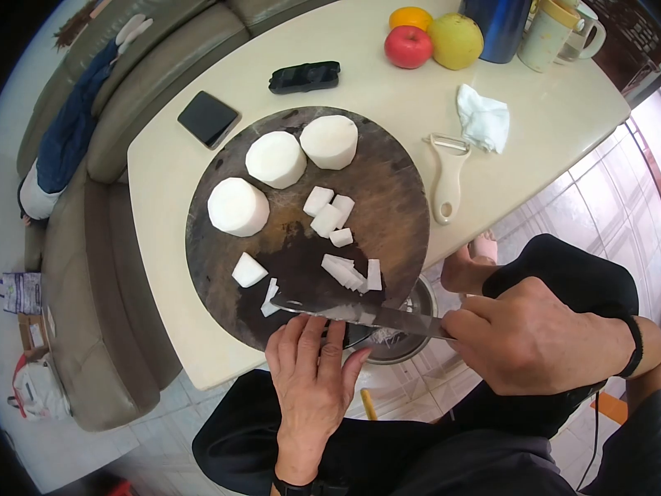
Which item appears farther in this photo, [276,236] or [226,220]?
[276,236]

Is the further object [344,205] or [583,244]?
[583,244]

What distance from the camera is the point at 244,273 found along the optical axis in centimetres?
27.7

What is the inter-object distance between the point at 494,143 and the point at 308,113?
0.808 feet

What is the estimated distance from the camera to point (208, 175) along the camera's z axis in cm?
31.9

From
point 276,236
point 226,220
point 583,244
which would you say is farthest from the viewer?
point 583,244

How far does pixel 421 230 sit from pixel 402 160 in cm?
8.2

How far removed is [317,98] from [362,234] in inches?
9.51

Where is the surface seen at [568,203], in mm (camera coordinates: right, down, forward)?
(864, -182, 615)

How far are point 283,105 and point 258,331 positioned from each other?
33.6 cm

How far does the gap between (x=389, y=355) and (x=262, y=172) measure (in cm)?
64.8

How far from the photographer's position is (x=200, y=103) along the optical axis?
39.6cm

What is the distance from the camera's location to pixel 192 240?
0.31m

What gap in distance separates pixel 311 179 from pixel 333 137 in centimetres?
6.2

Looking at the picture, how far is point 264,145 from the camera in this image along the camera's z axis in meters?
0.26

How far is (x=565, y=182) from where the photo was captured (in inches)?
24.82

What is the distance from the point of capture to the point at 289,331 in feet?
0.77

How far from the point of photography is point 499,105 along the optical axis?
0.27 m

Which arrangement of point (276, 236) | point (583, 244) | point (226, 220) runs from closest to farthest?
point (226, 220) < point (276, 236) < point (583, 244)

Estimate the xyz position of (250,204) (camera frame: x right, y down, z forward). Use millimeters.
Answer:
(-85, -47, 259)

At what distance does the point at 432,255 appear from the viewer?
28.4cm

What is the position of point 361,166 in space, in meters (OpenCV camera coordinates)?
(0.033, -0.092, 0.275)
